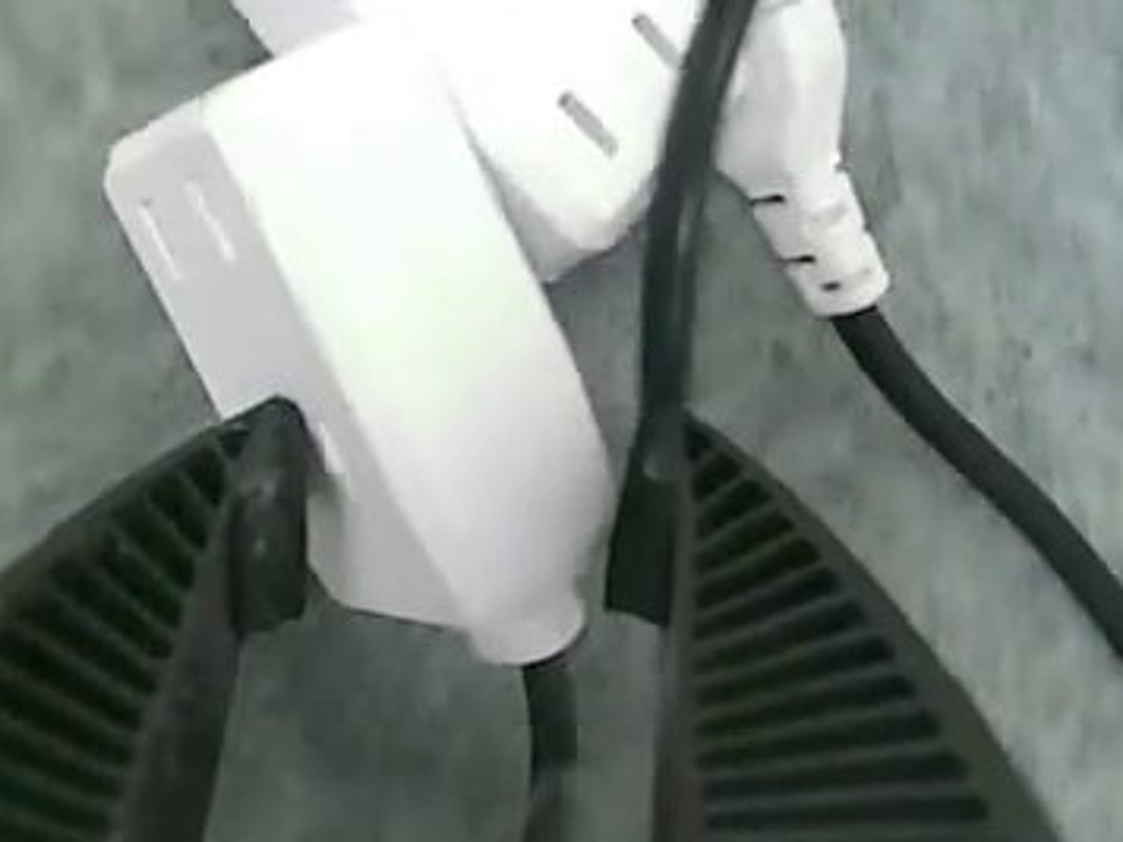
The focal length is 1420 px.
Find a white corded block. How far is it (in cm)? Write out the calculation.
Pixel: (320, 234)
Opposite edges: (243, 74), (535, 658)
Size in pixels = √((535 - 243)² + (658 - 74)²) = 653 px
Actual size ≈ 5.4 cm
Distance from the camera = focal length · actual size / size in pixels = 1420 · 5.4 / 653 = 11.7 cm
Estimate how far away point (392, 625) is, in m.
0.14
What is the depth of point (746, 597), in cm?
10.2
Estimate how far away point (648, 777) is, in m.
0.15
